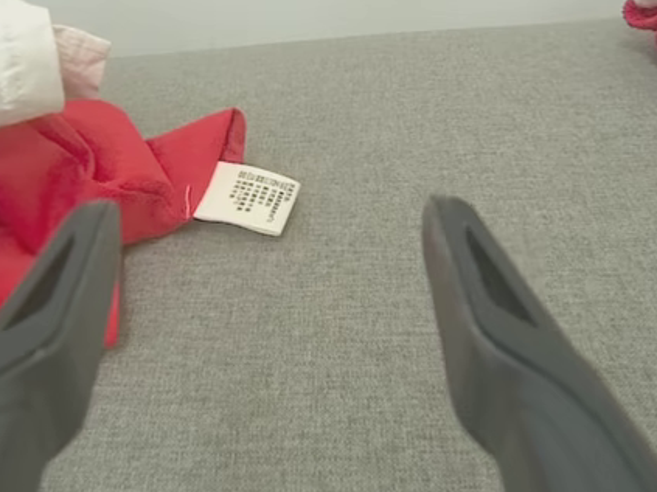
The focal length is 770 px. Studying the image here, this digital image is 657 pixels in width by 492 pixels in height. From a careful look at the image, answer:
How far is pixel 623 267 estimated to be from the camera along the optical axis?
244 mm

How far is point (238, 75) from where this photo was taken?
0.399 m

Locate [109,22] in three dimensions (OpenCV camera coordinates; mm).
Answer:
(-175, -181, 594)

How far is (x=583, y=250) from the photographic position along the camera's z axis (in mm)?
252

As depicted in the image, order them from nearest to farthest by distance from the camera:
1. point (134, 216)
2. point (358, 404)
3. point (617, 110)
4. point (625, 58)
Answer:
1. point (358, 404)
2. point (134, 216)
3. point (617, 110)
4. point (625, 58)

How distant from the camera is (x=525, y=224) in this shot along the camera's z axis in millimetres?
265

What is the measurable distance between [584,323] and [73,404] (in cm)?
17.4

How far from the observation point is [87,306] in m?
0.094

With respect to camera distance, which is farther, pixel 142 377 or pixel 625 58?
pixel 625 58

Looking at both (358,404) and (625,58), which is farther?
(625,58)

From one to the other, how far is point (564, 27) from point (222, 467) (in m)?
0.333

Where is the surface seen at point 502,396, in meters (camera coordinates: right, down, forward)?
(0.019, 0.016, 0.085)

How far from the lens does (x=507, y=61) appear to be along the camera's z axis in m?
0.380

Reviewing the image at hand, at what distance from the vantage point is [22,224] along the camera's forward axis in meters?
0.234

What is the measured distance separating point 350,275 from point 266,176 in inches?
2.08

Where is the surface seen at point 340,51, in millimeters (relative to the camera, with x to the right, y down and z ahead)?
(8, -109, 417)

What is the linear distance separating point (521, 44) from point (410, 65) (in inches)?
2.57

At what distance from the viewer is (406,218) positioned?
27.3cm

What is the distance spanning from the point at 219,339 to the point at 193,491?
51 millimetres

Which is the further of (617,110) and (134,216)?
(617,110)

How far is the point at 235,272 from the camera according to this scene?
0.256 metres

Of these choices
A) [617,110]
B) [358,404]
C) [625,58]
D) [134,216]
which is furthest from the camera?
[625,58]

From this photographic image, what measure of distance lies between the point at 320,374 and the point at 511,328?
0.444 feet
